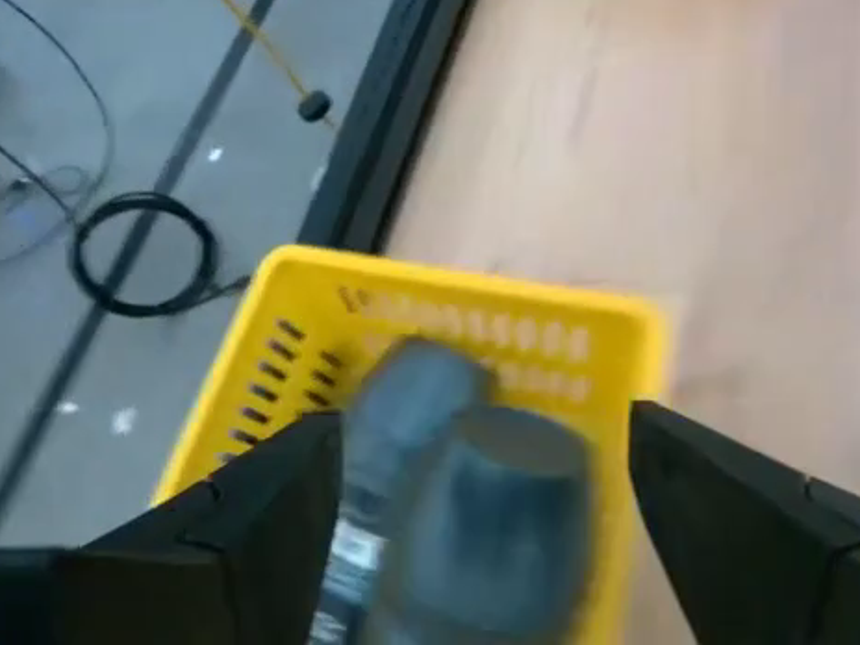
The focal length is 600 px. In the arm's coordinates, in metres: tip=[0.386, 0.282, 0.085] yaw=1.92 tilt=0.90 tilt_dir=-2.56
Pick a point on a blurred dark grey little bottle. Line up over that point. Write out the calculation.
Blurred dark grey little bottle: pixel (458, 479)
Going straight down, the gripper lands at: (497, 447)
Gap right in the image ≈ -0.008 m
Gap up in the image ≈ -0.005 m
Image right, in the arm's axes = (cos(yaw), sin(yaw)) = (cos(1.92), sin(1.92)) = (-0.342, 0.940)
Image up, in the arm's axes = (-sin(yaw), cos(yaw)) = (-0.940, -0.342)
Move = gap right · image right + gap up · image up = -0.008 · (-0.342, 0.940) + (-0.005) · (-0.940, -0.342) = (0.007, -0.006) m
New position = tip + move = (0.386, 0.282) + (0.007, -0.006) = (0.393, 0.276) m
Length of the move = √(0.007² + (-0.006)²) = 0.009 m
Lined up before moving (within 0.02 m)? 0.009 < 0.02, so yes
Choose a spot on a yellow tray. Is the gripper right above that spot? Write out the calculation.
Yellow tray: pixel (291, 312)
Going straight down, the gripper lands at: (497, 447)
Gap right in the image ≈ -0.060 m
Gap up in the image ≈ 0.051 m
Image right, in the arm's axes = (cos(yaw), sin(yaw)) = (cos(1.92), sin(1.92)) = (-0.342, 0.940)
Image up, in the arm's axes = (-sin(yaw), cos(yaw)) = (-0.940, -0.342)
Move = gap right · image right + gap up · image up = -0.060 · (-0.342, 0.940) + 0.051 · (-0.940, -0.342) = (-0.027, -0.074) m
New position = tip + move = (0.386, 0.282) + (-0.027, -0.074) = (0.359, 0.208) m
Length of the move = √((-0.027)² + (-0.074)²) = 0.079 m
Lined up (within 0.02 m)? 0.079 ≥ 0.02, so no
